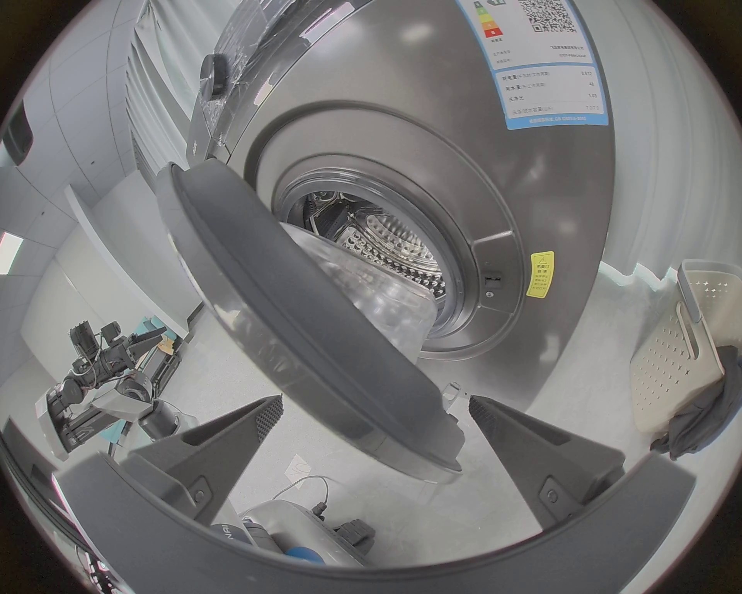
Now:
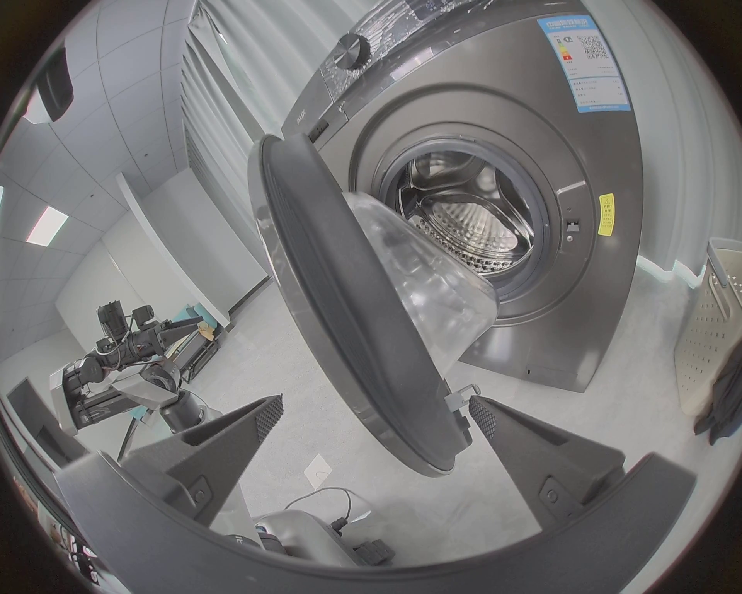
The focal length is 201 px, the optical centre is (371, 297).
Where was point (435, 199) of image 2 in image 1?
[367, 212]
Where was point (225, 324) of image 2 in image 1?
[184, 335]
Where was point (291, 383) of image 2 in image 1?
[249, 398]
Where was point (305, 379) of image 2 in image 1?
[261, 394]
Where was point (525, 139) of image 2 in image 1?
[427, 176]
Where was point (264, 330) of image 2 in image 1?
[222, 340]
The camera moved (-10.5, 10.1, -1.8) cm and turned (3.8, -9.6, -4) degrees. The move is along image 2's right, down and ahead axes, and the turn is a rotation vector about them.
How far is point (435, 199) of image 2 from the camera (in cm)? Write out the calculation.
In image 1: (367, 212)
Lens distortion: too large to triangulate
Depth: about 59.9 cm
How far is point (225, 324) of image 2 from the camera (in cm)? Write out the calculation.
In image 1: (184, 335)
Lens distortion: too large to triangulate
Depth: about 224.4 cm
